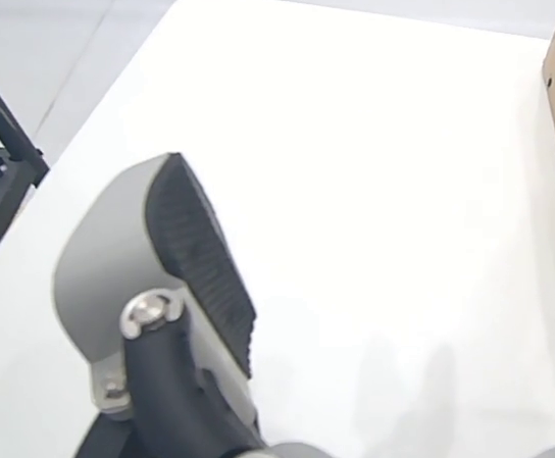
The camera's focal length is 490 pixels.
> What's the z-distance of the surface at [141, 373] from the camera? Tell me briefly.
I'd say 8.6 centimetres.
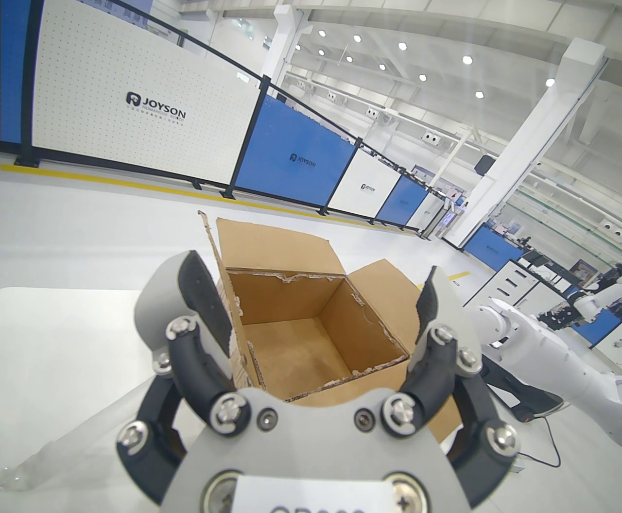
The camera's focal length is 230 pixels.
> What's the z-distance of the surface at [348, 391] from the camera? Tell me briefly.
I'd say 31.6 centimetres.
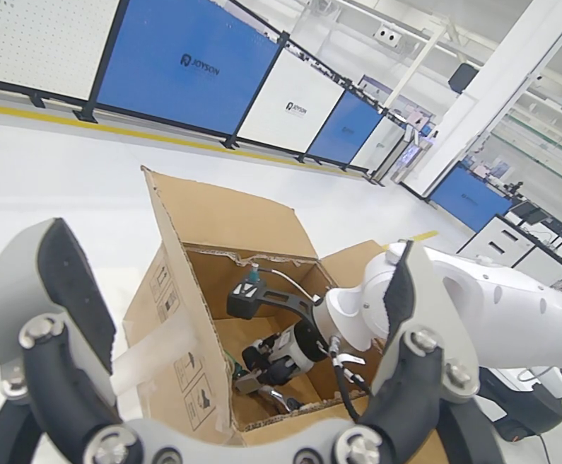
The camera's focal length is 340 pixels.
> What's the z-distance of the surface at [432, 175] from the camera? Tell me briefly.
I'd say 662.1 centimetres.
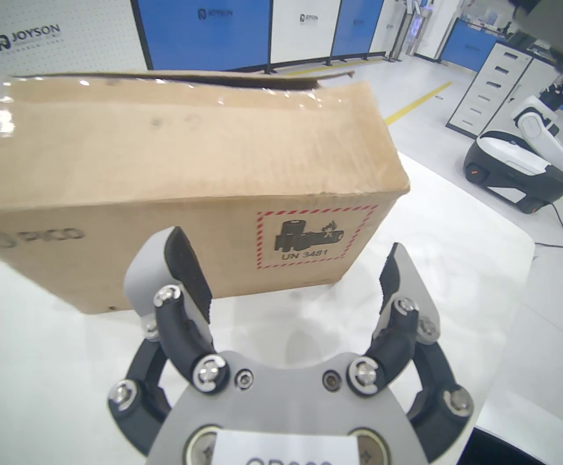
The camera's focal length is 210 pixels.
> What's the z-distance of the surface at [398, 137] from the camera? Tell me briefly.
I'd say 200.6 centimetres.
